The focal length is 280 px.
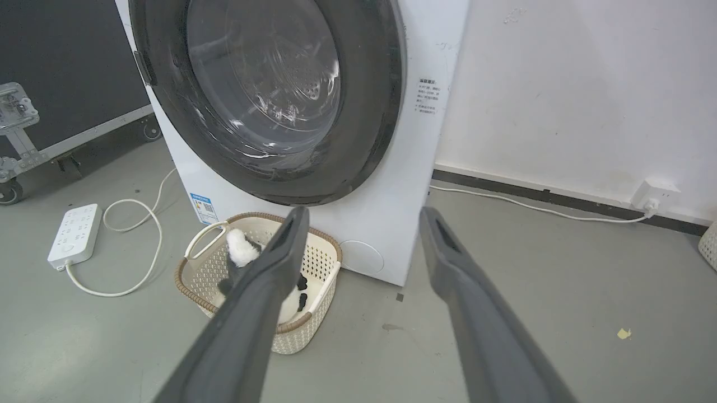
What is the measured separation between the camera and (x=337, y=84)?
442 millimetres

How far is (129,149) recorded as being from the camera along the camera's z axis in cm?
119.8

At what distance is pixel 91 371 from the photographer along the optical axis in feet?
1.646

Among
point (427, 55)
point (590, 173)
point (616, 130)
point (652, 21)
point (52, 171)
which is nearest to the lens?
point (427, 55)

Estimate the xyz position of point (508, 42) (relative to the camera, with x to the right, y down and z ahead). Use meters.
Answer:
(0.411, -0.421, 0.731)

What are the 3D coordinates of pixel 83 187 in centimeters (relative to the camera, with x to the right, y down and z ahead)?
(-99.9, -4.0, 97.1)

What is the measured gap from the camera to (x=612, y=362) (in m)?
0.537

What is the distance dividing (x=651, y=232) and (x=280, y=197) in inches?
44.87

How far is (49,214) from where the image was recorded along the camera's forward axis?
852 millimetres

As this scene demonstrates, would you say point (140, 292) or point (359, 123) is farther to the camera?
point (140, 292)

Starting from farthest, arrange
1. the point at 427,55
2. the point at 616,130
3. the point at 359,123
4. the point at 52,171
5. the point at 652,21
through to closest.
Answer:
the point at 52,171
the point at 616,130
the point at 652,21
the point at 359,123
the point at 427,55

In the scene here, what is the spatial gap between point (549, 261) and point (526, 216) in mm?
191

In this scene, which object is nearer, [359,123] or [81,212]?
[359,123]

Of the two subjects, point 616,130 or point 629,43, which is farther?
point 616,130

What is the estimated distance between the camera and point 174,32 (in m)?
0.457

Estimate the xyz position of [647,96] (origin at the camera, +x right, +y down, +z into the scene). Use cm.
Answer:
(77.2, -27.0, 68.8)

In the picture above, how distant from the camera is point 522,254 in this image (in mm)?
769

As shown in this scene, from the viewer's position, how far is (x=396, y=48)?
1.055 ft

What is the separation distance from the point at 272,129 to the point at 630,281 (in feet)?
3.182

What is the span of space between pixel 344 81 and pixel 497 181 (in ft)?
2.546

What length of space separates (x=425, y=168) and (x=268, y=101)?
0.320 m

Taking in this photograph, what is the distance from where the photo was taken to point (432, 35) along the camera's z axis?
335 mm

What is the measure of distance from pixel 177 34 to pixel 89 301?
24.89 inches
